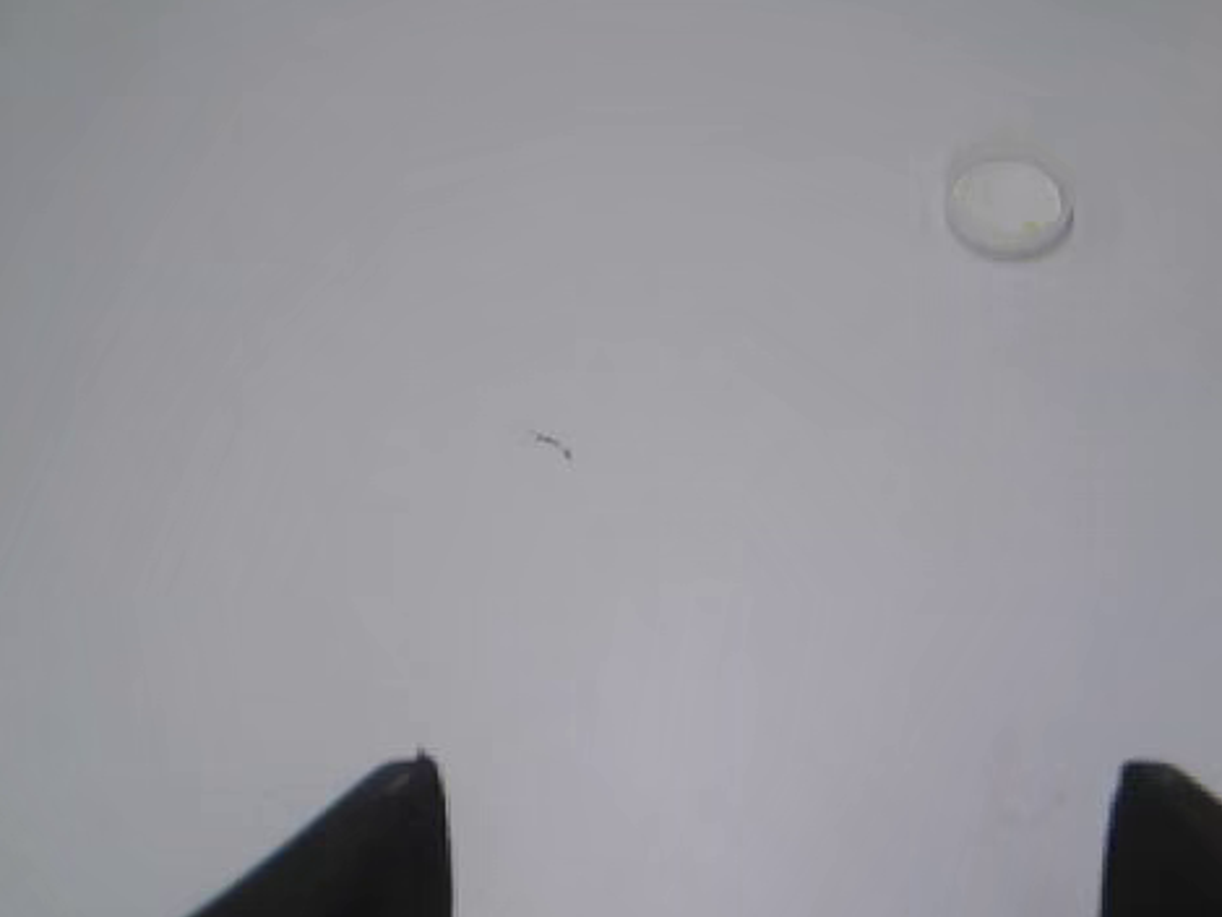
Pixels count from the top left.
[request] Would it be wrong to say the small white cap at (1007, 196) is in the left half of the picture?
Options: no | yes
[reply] yes
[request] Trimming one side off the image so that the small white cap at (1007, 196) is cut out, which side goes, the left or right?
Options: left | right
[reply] right
